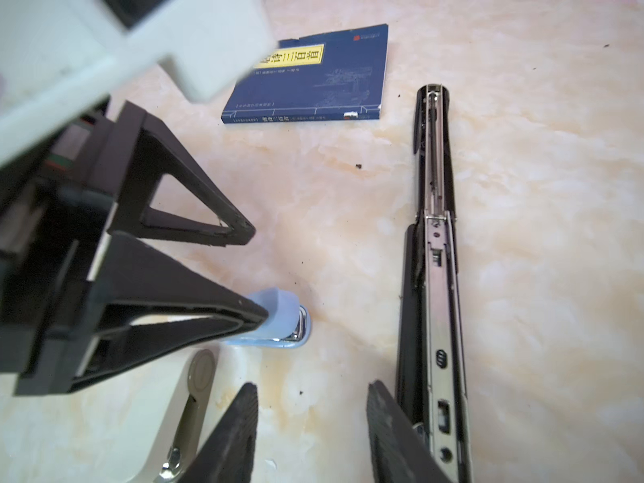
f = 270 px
Of the two, pixel (x=550, y=387) and pixel (x=261, y=96), which one is farther back?
(A) pixel (x=550, y=387)
(B) pixel (x=261, y=96)
B
closest to cam between pixel (x=578, y=466) and pixel (x=339, y=109)?
(A) pixel (x=339, y=109)
(B) pixel (x=578, y=466)
B
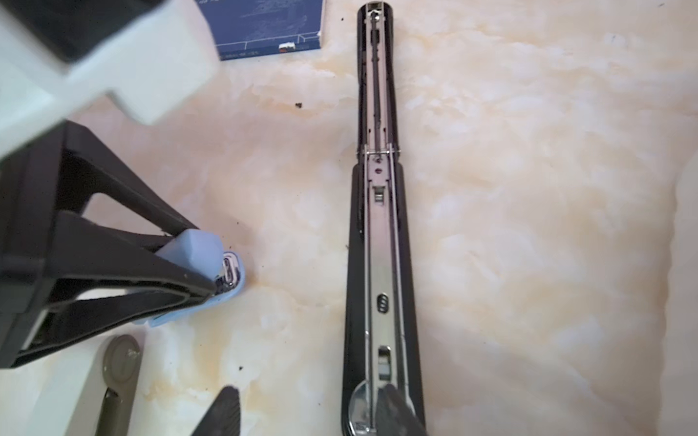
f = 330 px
Of the two, pixel (x=631, y=347) and pixel (x=353, y=151), which one is farther back?
(A) pixel (x=631, y=347)
(B) pixel (x=353, y=151)
B
closest to cam between pixel (x=70, y=10) and pixel (x=686, y=329)?
(A) pixel (x=70, y=10)
(B) pixel (x=686, y=329)
A
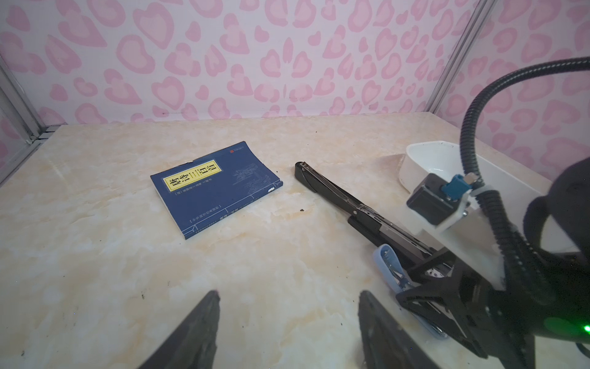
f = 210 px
Of the two, pixel (x=274, y=351) and pixel (x=455, y=180), which one is farther back?
(A) pixel (x=274, y=351)
(B) pixel (x=455, y=180)
A
closest to cam between pixel (x=103, y=64) and pixel (x=184, y=255)?
(A) pixel (x=103, y=64)
(B) pixel (x=184, y=255)
B
